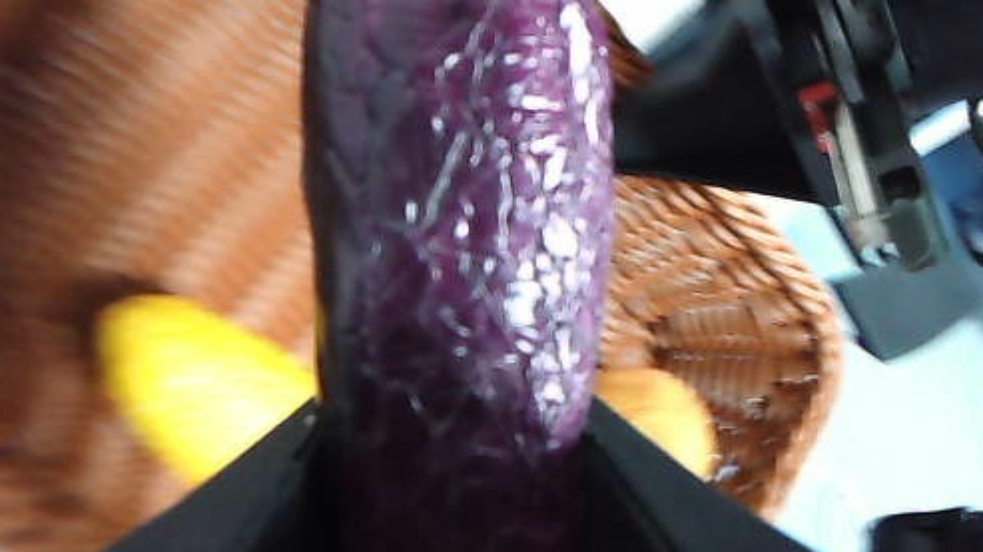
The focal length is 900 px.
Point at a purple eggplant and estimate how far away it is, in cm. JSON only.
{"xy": [465, 274], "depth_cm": 9.6}
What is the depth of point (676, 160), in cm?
25.7
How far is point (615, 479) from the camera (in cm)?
10.3
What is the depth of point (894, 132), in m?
0.21
